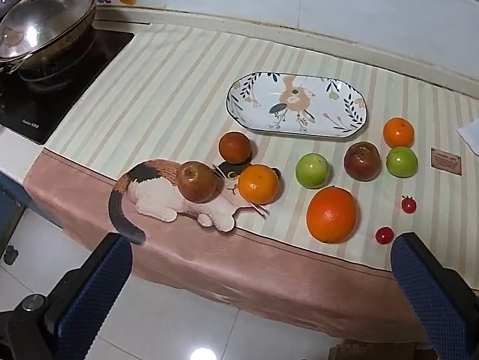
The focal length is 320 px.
- Work out how far the dark reddish fruit seen at (362, 161) is from the plate seen at (264, 100).
- That's roughly 0.237 m.
- How long is the plate seen at (264, 100), measured along its longest visible side?
- around 0.279 m
- how far away is the dark reddish fruit seen at (362, 161) from the camera in this shot
- Its depth is about 0.504 m.
